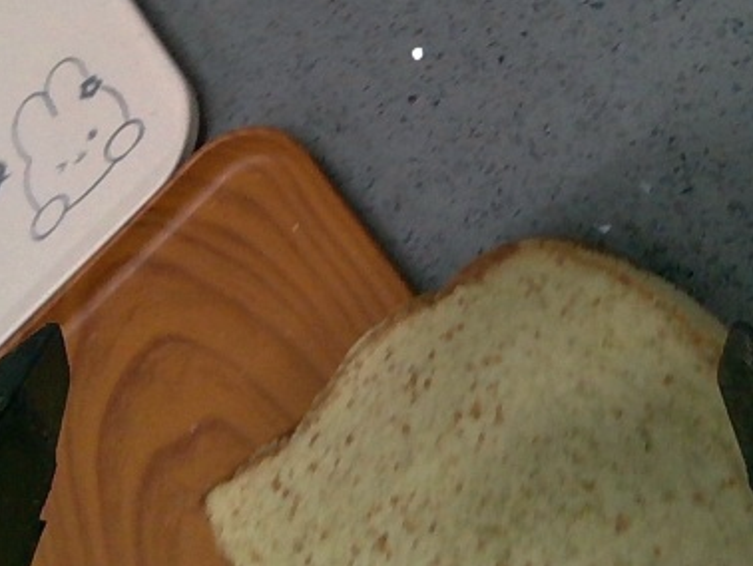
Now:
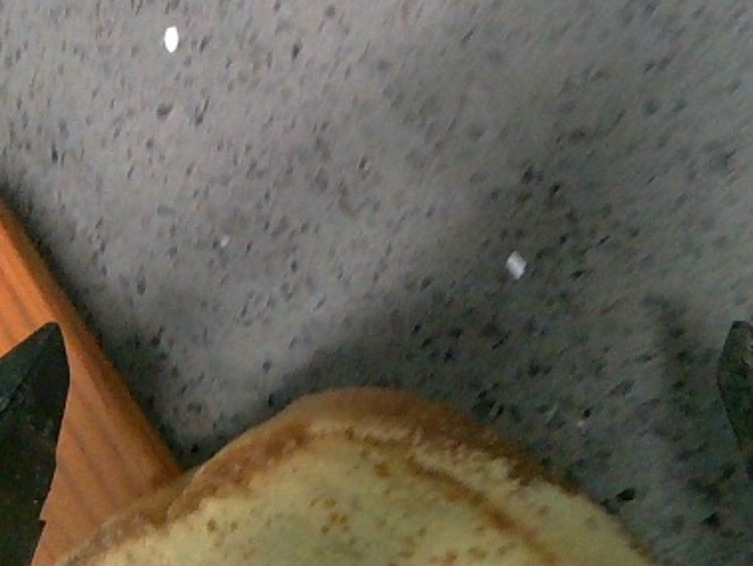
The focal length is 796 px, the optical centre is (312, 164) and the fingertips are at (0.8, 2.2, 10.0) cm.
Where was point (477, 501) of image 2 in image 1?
[611, 271]
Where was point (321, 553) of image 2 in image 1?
[524, 307]
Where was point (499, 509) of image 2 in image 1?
[623, 274]
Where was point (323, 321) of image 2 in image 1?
[518, 224]
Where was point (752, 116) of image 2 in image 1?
out of view
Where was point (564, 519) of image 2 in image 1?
[657, 282]
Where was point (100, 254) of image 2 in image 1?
[370, 187]
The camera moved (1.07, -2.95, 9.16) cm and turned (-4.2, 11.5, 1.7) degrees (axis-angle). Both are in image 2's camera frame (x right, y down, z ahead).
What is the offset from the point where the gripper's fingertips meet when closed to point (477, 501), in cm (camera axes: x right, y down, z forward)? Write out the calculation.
Match in image 1: (611, 271)
Lens distortion: small
Corrected for the turn = (611, 271) rotated by (4.2, -11.5, -1.7) degrees = (440, 202)
Parallax in y = 202 - 501 = -299 px
Pixels from centre = 202 - 164 = 38 px
Depth = (focal length * move down - pixels from centre * move ahead) / parallax = (796 * (-2.95) - 38 * 9.16) / (-299) = (-2348.2 - 348.08) / (-299) = -2696.28 / (-299) = 9.0 cm
Right of the camera = (x - centre x) * depth / focal length = (477 - 312) * 9.0 / 796 = 1.9 cm
Down from the camera = (y - centre y) * depth / focal length = (501 - 164) * 9.0 / 796 = 3.8 cm
From the fingertips = (right, down, depth) - fingertips = (1.9, 3.8, 9.0) - (0.8, 2.2, 10.0) = (1.1, 1.6, -1.0) cm
Between the fingers? yes
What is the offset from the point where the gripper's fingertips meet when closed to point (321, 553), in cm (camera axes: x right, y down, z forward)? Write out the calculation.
Match in image 1: (524, 307)
Lens distortion: small
Corrected for the turn = (524, 307) rotated by (4.2, -11.5, -1.7) degrees = (361, 240)
Parallax in y = 240 - 553 = -313 px
Pixels from centre = 240 - 164 = 76 px
Depth = (focal length * move down - pixels from centre * move ahead) / parallax = (796 * (-2.95) - 76 * 9.16) / (-313) = (-2348.2 - 696.16) / (-313) = -3044.36 / (-313) = 9.7 cm
Right of the camera = (x - centre x) * depth / focal length = (321 - 312) * 9.7 / 796 = 0.1 cm
Down from the camera = (y - centre y) * depth / focal length = (553 - 164) * 9.7 / 796 = 4.7 cm
From the fingertips = (right, down, depth) - fingertips = (0.1, 4.7, 9.7) - (0.8, 2.2, 10.0) = (-0.7, 2.5, -0.3) cm
Between the fingers? no
